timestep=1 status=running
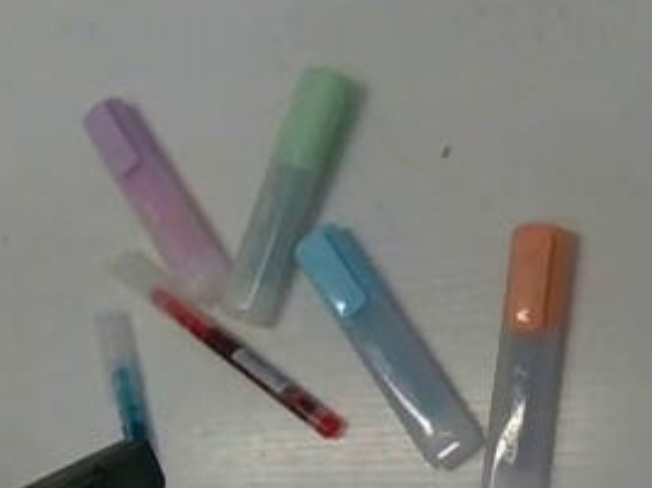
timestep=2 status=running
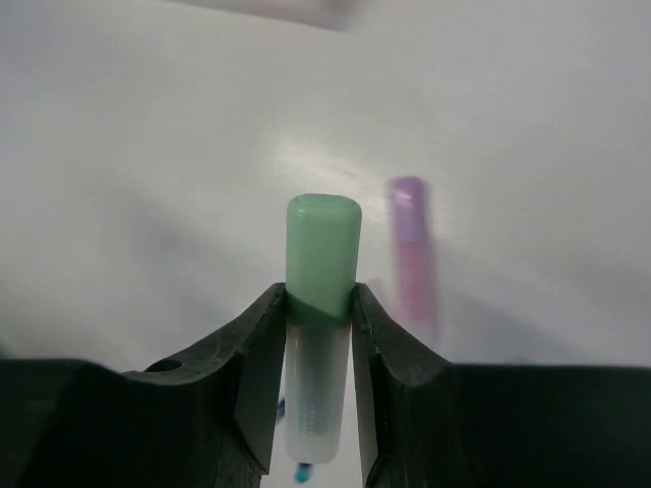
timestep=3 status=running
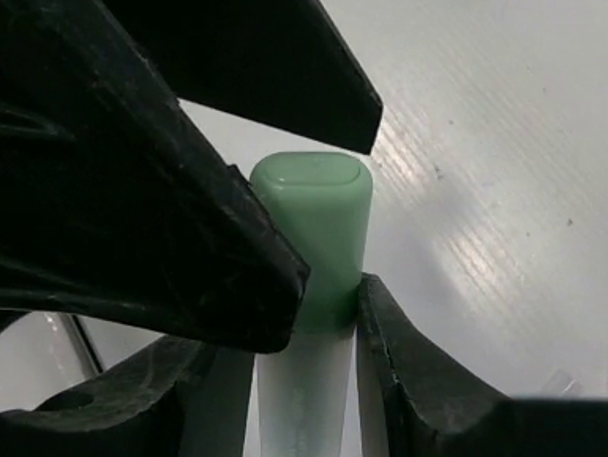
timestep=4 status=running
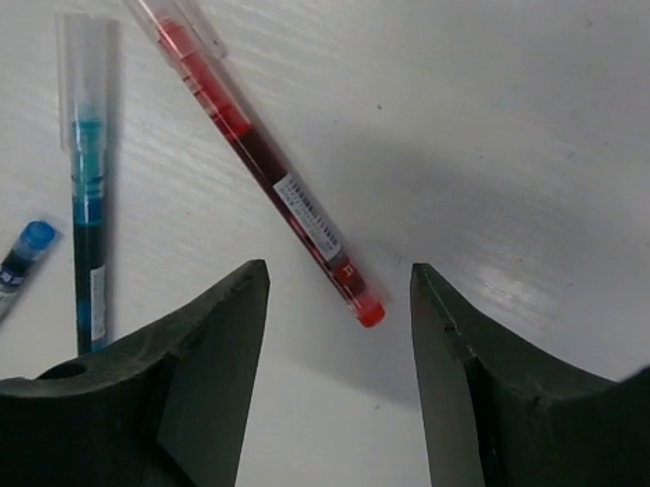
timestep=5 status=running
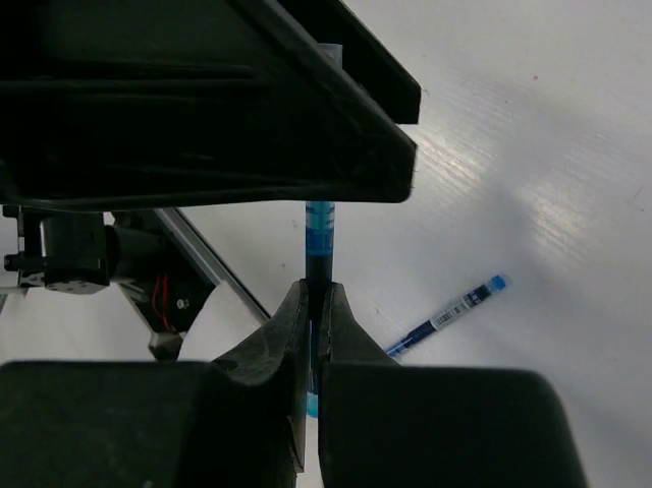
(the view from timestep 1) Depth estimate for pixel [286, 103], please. 45.6 cm
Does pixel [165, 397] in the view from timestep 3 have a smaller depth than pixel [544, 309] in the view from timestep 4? yes
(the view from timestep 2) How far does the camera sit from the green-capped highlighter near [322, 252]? 12.3 cm
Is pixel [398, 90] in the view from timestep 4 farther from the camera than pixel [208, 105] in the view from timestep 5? yes
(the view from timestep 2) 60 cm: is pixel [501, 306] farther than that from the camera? no
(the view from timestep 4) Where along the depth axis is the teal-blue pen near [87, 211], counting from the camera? 17.7 cm
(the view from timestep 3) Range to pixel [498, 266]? 33.6 cm
